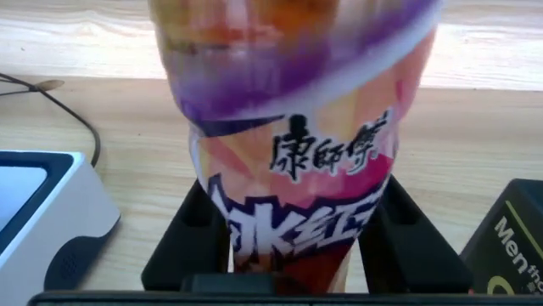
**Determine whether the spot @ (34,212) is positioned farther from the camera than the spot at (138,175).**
No

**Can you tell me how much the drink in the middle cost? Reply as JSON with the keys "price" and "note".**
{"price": null, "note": "The photo doesn't show what the drink cost."}

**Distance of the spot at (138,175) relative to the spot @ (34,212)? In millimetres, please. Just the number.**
127

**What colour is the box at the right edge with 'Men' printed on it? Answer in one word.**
Black

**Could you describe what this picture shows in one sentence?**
A bottle with a colourful label bearing Chinese characters is held between black gripper fingers above a light wooden surface, with a white device with a dark-edged screen on the left and a dark printed box on the right.

